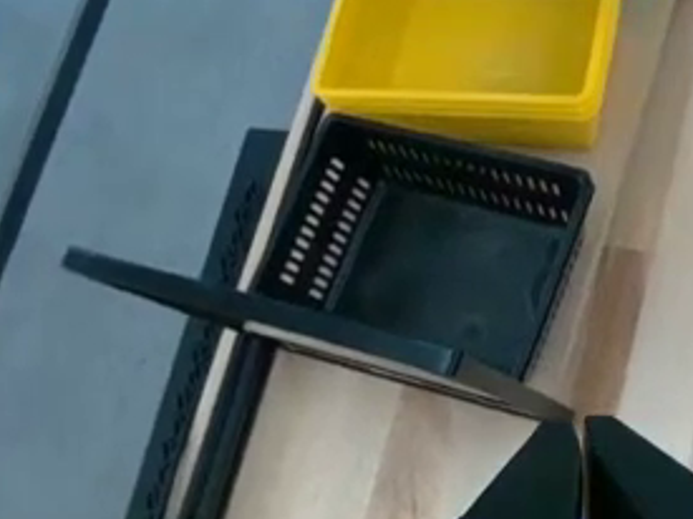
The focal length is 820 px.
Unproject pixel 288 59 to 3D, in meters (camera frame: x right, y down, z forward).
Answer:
(-0.112, -0.422, 1.815)

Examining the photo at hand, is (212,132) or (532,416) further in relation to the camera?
(212,132)

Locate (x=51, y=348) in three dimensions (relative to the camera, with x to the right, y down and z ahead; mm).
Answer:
(-606, 193, 1848)

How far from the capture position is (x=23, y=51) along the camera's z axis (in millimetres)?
2223

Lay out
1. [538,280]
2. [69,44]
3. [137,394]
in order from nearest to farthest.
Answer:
[538,280], [137,394], [69,44]

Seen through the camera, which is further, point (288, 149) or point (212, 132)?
point (212, 132)

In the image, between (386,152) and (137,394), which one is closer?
(386,152)

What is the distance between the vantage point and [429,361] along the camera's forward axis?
0.305 meters

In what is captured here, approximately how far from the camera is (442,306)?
460 mm

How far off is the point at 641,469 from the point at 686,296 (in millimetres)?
388

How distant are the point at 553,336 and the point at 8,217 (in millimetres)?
1811

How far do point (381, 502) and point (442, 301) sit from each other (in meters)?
0.127

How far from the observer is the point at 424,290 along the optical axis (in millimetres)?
467

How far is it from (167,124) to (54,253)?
377 millimetres

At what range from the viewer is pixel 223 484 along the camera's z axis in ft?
1.722

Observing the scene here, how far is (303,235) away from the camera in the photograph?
0.471 m

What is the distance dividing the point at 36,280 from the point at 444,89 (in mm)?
1620

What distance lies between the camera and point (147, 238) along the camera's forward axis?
71.93 inches

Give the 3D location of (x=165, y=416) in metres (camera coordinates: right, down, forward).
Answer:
(-0.193, 0.174, 0.935)

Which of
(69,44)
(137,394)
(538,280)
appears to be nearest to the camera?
(538,280)

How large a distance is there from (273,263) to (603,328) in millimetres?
189

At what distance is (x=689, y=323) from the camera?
0.429 meters

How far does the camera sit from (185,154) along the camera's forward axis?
185.9 cm
